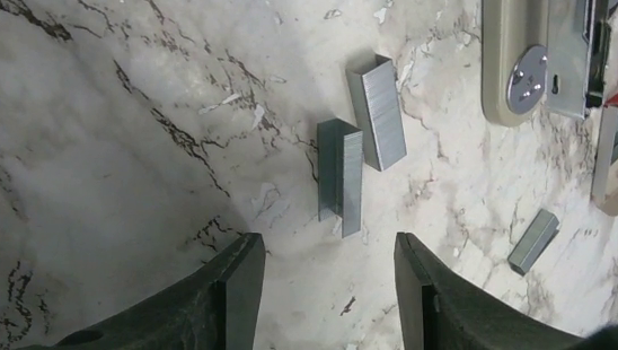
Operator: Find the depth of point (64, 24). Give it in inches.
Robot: 4.1 in or so.
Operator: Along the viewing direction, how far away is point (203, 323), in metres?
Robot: Maybe 0.094 m.
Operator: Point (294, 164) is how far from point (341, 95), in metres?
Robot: The distance is about 0.026 m.
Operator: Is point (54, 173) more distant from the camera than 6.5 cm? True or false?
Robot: True.
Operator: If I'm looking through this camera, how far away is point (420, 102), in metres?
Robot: Close to 0.173 m.
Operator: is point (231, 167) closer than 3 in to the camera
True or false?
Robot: False.
